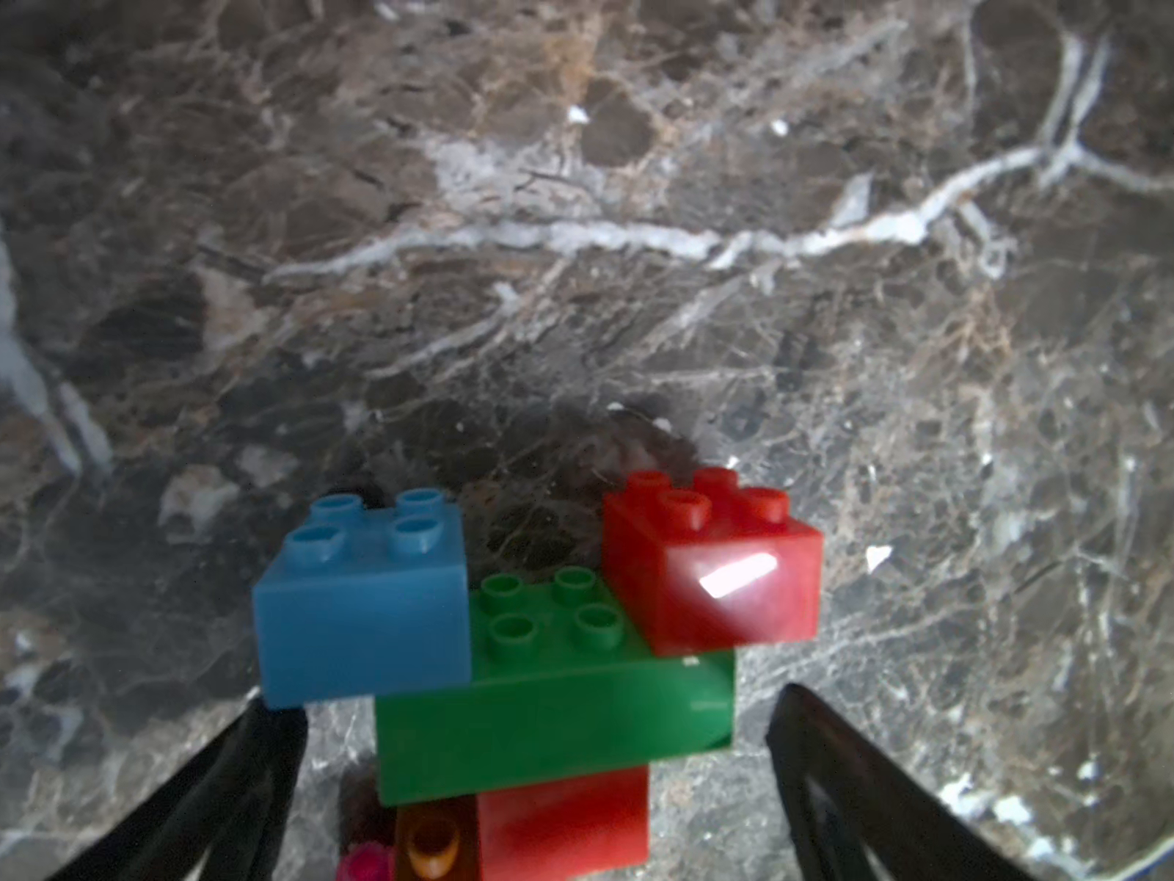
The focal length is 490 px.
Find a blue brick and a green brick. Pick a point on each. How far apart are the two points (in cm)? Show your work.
Blue brick: pixel (360, 603), depth ≈ 7.4 cm
Green brick: pixel (571, 705), depth ≈ 8.3 cm
Offset in the image plane ≈ 3.7 cm
Depth offset = 8.3 - 7.4 = 0.9 cm
Straight-line distance = √(offset in the image plane² + depth offset²) = √(3.7² + 0.9²) = 3.8 cm
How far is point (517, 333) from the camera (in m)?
0.11
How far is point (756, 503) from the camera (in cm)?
9.1
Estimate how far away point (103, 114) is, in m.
0.09
